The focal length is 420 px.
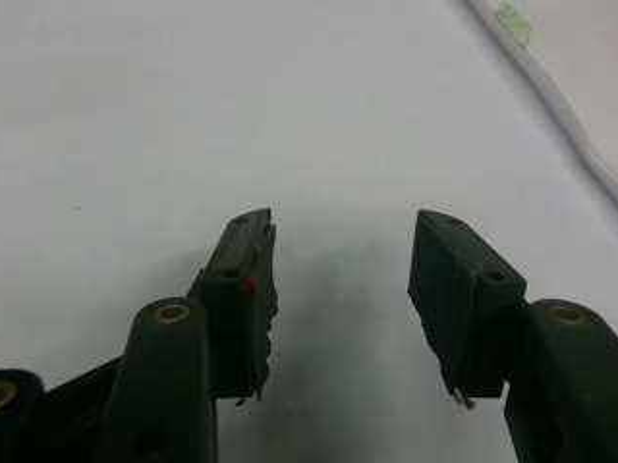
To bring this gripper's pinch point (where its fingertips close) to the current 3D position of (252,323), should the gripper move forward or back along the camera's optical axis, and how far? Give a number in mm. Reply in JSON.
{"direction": "back", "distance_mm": 36}

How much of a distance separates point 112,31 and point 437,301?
0.595 ft

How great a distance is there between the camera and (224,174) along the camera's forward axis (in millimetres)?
151

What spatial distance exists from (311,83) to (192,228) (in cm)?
8.0

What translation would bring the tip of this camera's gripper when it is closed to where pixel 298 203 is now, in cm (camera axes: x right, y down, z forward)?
(-1.3, -1.2, 3.5)

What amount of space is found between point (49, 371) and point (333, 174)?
10.8 cm

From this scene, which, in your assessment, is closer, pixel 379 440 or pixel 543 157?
pixel 379 440

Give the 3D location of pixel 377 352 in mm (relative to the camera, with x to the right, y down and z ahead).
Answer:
(20, 36, 125)

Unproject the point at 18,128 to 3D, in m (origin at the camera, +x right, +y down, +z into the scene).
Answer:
(-0.110, -0.039, 0.156)

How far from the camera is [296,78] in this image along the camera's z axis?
0.175 meters

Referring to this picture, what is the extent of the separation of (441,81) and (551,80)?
46 millimetres

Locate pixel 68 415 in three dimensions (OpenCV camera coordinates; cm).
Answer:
(-3.6, 2.8, 6.3)

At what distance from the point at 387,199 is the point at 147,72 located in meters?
0.112

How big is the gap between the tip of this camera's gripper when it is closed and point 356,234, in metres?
0.031

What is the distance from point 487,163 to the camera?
158mm

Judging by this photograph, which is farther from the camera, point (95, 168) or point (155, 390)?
point (95, 168)

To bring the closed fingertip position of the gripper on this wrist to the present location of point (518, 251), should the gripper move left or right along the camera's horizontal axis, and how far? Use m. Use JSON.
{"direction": "right", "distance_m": 0.062}

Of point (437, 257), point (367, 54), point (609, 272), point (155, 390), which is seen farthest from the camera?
point (367, 54)

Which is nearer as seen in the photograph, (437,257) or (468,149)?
(437,257)

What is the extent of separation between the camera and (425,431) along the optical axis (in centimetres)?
11.5

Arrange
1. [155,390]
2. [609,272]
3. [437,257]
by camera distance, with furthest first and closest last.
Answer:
[609,272]
[437,257]
[155,390]

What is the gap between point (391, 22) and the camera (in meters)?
0.195

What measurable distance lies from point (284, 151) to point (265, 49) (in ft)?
0.187

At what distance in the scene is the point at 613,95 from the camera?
0.173 metres

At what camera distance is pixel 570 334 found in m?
0.064

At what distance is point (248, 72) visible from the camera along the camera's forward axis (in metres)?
0.175

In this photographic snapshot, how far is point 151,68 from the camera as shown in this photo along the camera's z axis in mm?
174
